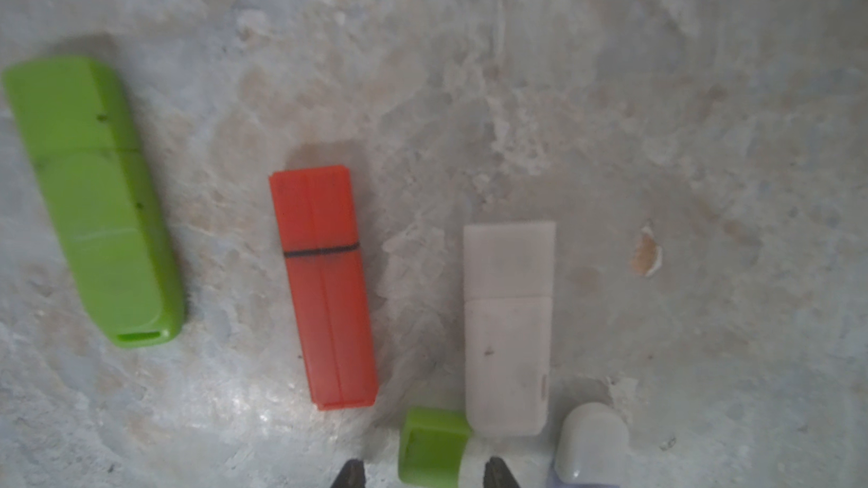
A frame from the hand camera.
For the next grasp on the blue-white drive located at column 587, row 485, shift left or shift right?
right
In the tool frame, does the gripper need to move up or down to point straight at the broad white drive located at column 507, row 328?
up
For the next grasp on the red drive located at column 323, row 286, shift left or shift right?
left
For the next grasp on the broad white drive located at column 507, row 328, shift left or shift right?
right
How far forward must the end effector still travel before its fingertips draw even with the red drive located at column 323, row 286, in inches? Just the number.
0.4
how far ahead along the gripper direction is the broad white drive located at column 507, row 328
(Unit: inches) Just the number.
0.4
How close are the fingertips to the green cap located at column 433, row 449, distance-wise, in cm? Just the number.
0.7
